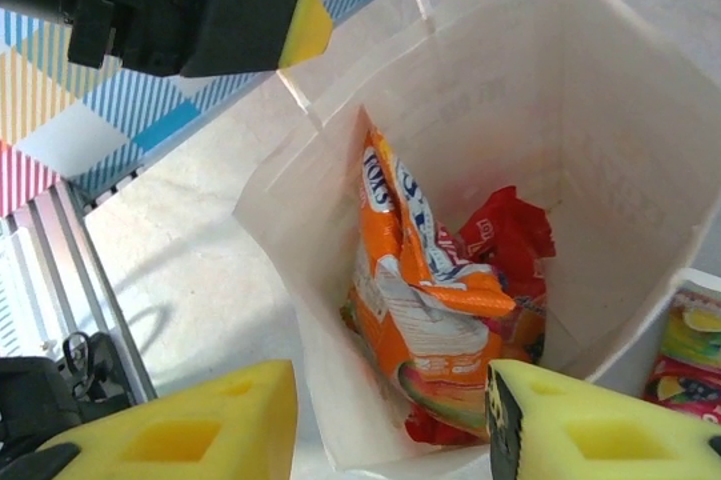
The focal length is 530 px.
**Question:** Lowering the maximum range of a depth filter until one of the orange packet seen at [415, 282] or the red packet seen at [508, 235] is dropped, which goes first?
**Answer:** the red packet

**Question:** Suppose someone nudged the red packet seen at [508, 235] closer to the gripper. In the camera's view, would it shift right or left?
**Answer:** left

